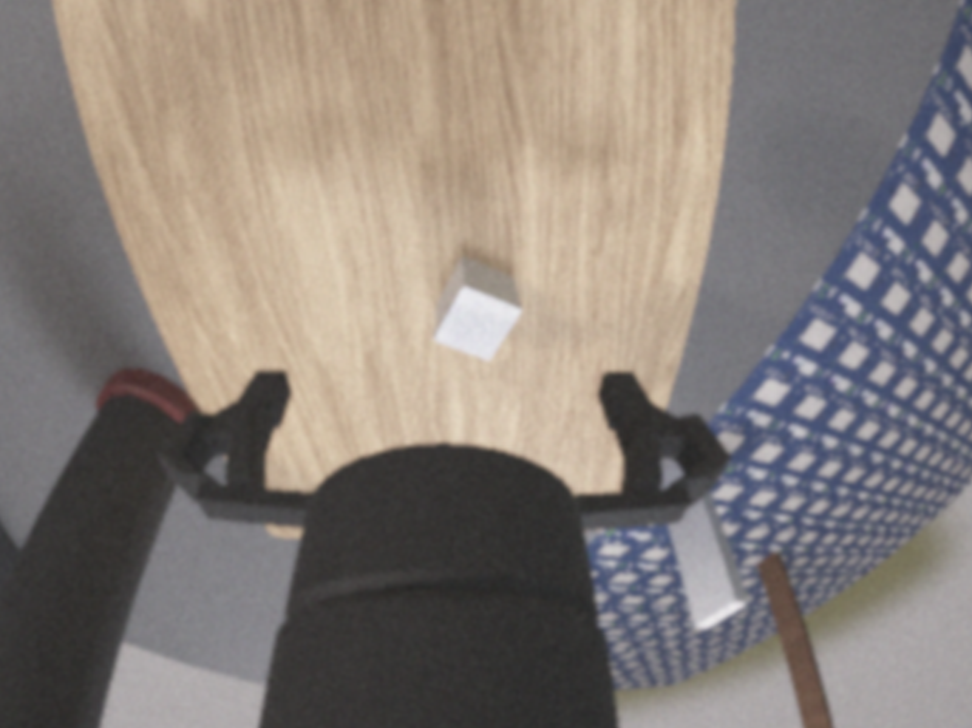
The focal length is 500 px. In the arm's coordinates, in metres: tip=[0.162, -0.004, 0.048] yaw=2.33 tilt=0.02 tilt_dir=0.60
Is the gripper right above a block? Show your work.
Block: at (477, 310)
Spot straight below the gripper: (445, 223)
Gap right in the image: about 0.016 m
Gap up in the image: about -0.031 m
Image right, in the arm's axes = (cos(yaw), sin(yaw)) = (cos(2.33), sin(2.33)) = (-0.688, 0.725)
Image up, in the arm's axes = (-sin(yaw), cos(yaw)) = (-0.725, -0.688)
Move = gap right * image right + gap up * image up = 0.016 * (-0.688, 0.725) + (-0.031) * (-0.725, -0.688) = (0.011, 0.033) m
New position = tip + move = (0.162, -0.004) + (0.011, 0.033) = (0.173, 0.029) m
Length of the move = sqrt(0.011^2 + 0.033^2) = 0.035 m
Lined up (within 0.02 m)? 0.035 >= 0.02, so no
